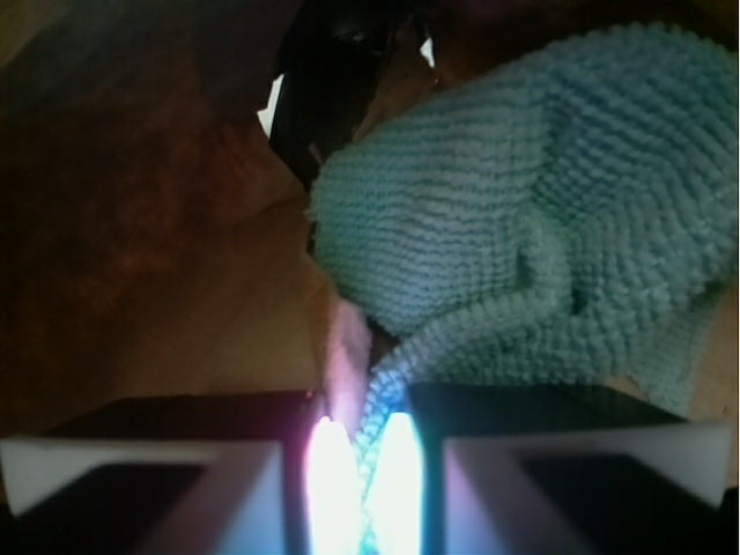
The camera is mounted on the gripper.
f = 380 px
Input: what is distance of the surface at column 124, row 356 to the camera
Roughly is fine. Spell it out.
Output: Eight centimetres.
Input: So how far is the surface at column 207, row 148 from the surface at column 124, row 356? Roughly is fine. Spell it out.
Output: Five centimetres.
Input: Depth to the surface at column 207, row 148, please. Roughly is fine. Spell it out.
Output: Eight centimetres.
